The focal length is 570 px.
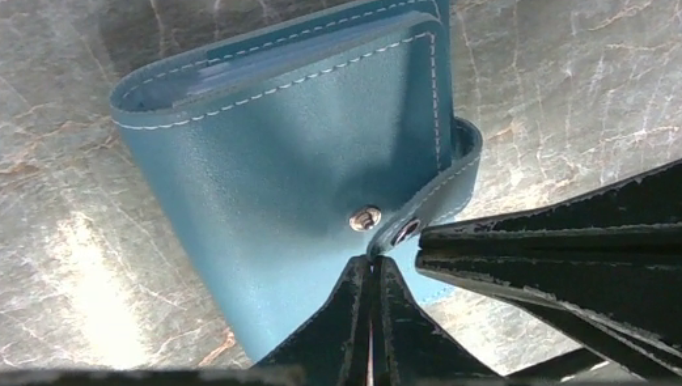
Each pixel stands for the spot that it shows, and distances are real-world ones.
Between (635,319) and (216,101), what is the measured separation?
86 mm

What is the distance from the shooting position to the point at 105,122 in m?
0.130

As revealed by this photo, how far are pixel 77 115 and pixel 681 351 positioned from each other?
0.126 m

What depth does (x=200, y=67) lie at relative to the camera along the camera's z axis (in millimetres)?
117

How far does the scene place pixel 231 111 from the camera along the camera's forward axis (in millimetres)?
112

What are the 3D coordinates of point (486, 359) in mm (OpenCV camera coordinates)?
(74, 85, 282)

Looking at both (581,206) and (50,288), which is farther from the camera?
(50,288)

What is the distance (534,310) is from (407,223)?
0.040 metres

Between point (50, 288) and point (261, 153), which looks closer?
point (261, 153)

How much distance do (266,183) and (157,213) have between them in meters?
0.042

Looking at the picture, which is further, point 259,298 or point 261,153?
point 259,298

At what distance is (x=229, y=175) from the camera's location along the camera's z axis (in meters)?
0.121

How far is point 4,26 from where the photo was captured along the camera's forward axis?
0.363ft

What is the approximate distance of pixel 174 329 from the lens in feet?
0.597

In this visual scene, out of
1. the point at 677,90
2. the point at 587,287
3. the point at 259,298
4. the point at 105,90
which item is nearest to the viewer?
the point at 587,287

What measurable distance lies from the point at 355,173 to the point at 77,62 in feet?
0.205

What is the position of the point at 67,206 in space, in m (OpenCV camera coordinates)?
(-0.065, 0.003, 0.140)

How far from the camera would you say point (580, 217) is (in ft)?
0.363

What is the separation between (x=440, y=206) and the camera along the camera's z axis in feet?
0.484

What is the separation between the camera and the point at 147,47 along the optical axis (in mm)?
122

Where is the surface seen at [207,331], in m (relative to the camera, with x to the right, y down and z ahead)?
(-0.043, 0.046, 0.188)

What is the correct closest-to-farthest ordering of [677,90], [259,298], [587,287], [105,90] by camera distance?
[587,287] < [105,90] < [259,298] < [677,90]
